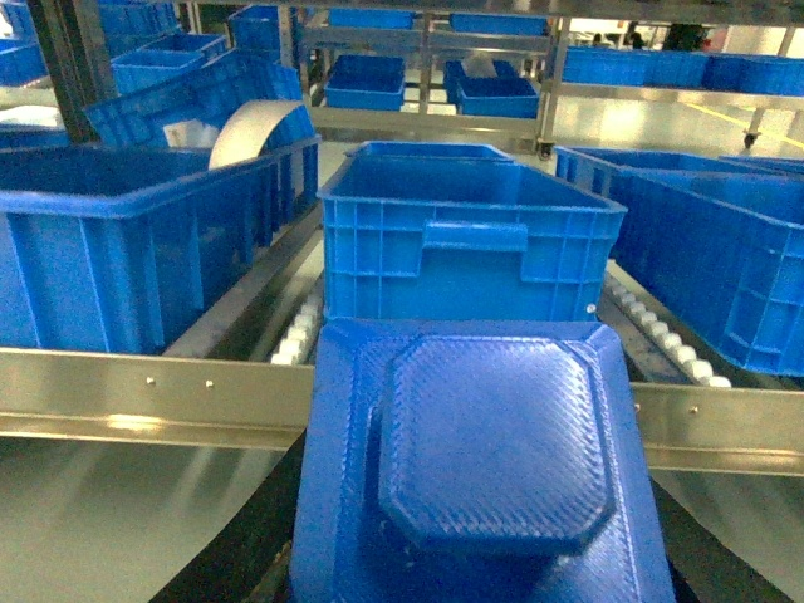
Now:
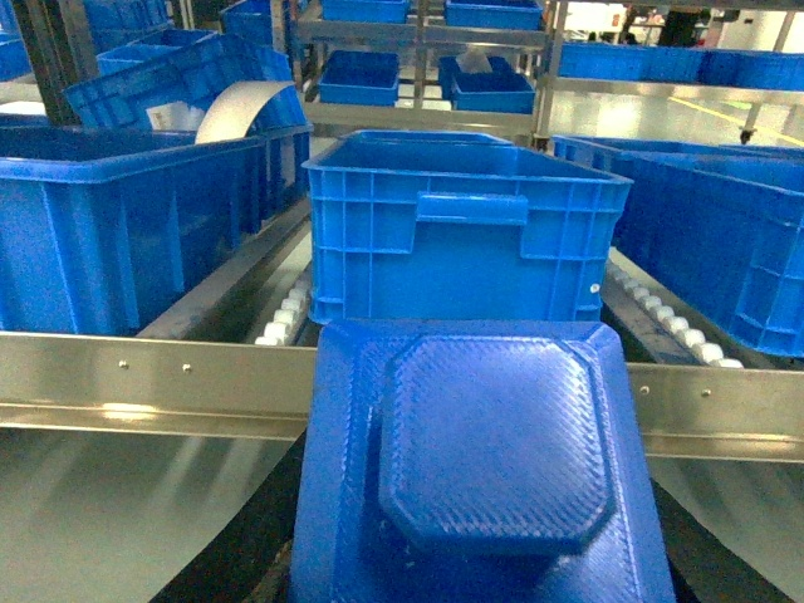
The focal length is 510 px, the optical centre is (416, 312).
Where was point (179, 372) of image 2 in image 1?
[201, 388]
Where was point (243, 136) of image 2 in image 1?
[256, 155]
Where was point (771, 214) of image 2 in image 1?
[758, 240]
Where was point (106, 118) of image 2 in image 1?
[124, 136]
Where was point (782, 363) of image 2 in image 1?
[768, 381]
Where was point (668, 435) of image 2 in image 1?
[661, 448]
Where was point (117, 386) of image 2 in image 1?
[145, 400]
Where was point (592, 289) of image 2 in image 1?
[588, 309]
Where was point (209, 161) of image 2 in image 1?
[226, 183]
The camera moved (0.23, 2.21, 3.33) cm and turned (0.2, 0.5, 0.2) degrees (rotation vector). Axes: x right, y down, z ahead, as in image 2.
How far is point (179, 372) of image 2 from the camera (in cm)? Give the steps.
Same point in image 1: (201, 388)
Lens distortion: small
Without the rotation = (201, 388) rotated by (-0.2, -0.5, -0.2) degrees = (196, 391)
Disparity in y = 391 - 372 = 19 px
Pixels from centre = 391 - 312 = 79 px
Depth = (focal length * move down - pixels from centre * move ahead) / disparity = (510 * 2.21 - 79 * 3.33) / 19 = (1127.1 - 263.07) / 19 = 864.03 / 19 = 45.5 cm
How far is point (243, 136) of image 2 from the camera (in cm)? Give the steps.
Same point in image 1: (256, 155)
Lens distortion: small
Without the rotation = (256, 155) rotated by (-0.2, -0.5, -0.2) degrees = (251, 157)
Disparity in y = 157 - 136 = 21 px
Pixels from centre = 157 - 312 = -155 px
Depth = (focal length * move down - pixels from centre * move ahead) / disparity = (510 * 2.21 - (-155) * 3.33) / 21 = (1127.1 - (-516.15)) / 21 = 1643.25 / 21 = 78.2 cm
